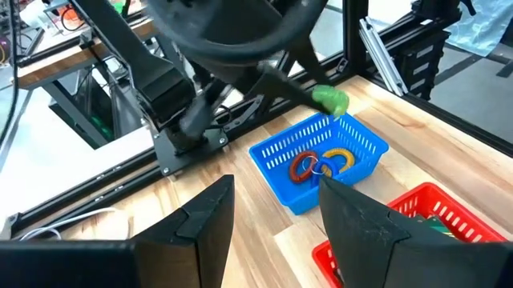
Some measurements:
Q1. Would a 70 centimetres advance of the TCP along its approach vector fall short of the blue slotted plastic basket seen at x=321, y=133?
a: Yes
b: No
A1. b

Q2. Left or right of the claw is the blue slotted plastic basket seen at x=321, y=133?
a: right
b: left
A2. a

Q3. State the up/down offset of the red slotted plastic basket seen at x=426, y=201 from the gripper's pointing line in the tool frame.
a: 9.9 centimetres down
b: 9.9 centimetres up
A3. a

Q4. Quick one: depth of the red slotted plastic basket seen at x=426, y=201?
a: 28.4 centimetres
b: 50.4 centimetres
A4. a

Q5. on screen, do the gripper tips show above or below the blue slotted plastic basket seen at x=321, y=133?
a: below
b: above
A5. a

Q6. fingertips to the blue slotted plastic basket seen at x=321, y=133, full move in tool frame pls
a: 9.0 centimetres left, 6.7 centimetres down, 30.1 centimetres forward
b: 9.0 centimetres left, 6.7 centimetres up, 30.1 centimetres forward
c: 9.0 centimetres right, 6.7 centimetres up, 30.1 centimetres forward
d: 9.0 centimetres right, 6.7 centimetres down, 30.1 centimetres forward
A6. d

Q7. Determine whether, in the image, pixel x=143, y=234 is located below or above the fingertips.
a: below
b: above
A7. a

